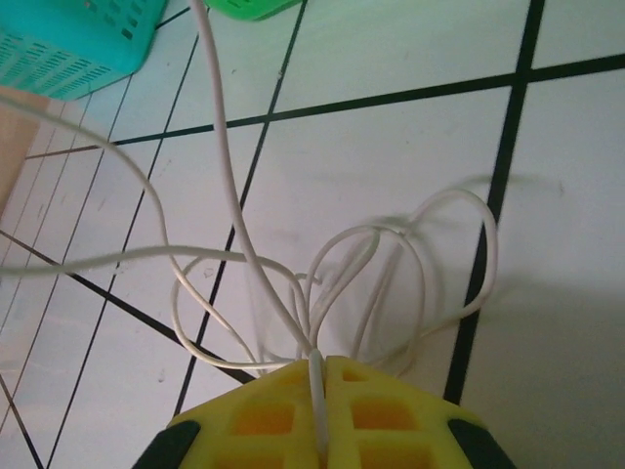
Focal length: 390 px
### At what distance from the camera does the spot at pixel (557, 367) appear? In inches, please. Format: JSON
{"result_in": 3.0}

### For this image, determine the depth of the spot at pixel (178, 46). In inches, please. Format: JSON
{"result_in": 10.2}

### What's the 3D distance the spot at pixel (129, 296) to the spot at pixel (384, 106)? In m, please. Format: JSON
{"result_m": 0.160}

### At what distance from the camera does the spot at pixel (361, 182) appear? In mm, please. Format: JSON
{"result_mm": 121}

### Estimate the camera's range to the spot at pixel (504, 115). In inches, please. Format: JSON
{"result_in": 3.8}

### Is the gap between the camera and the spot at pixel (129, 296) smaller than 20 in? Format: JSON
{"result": true}

